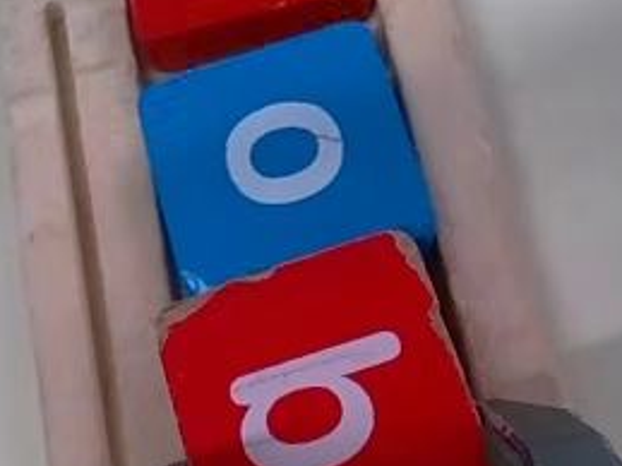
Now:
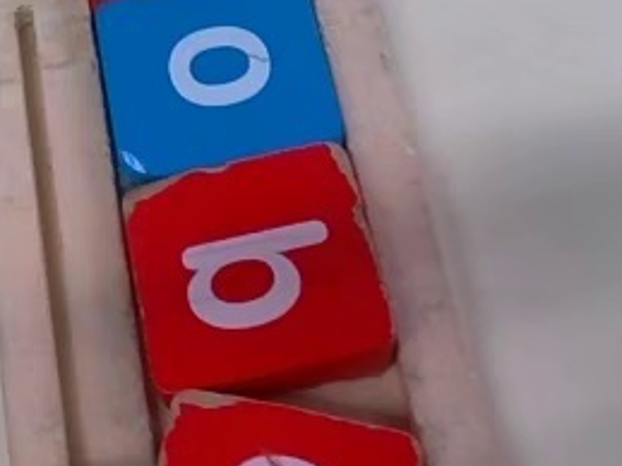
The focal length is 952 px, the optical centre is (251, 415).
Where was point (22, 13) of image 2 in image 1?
[52, 9]
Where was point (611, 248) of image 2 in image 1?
out of view
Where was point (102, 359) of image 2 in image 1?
[149, 404]
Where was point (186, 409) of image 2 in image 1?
moved
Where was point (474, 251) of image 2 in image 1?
[561, 261]
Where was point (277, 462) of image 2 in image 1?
moved
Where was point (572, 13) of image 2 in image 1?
out of view
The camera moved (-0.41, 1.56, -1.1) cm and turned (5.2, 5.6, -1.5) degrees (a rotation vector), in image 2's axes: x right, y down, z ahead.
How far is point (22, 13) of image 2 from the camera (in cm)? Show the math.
Same point in image 1: (52, 9)
Lens distortion: small
Without the rotation = (52, 9) rotated by (-5.2, -5.6, 1.5) degrees = (-29, 93)
Disparity in y = 93 - 13 = 80 px
Pixels from centre = 93 - 415 = -322 px
Depth = (focal length * move down - pixels from centre * move ahead) / disparity = (952 * 1.56 - (-322) * (-1.1)) / 80 = (1485.12 - 354.2) / 80 = 1130.92 / 80 = 14.1 cm
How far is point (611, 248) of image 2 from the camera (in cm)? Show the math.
Same point in image 1: out of view, so can't triangulate
Depth: about 13.4 cm
